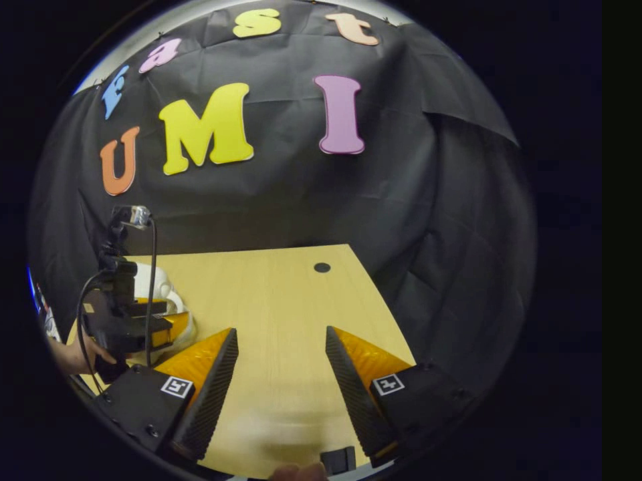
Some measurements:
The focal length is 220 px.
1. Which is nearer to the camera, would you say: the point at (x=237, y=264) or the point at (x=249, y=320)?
the point at (x=249, y=320)
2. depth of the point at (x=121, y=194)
63.1 centimeters
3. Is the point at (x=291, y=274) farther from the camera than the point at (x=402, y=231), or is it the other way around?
the point at (x=402, y=231)
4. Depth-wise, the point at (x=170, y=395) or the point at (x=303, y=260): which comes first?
the point at (x=170, y=395)
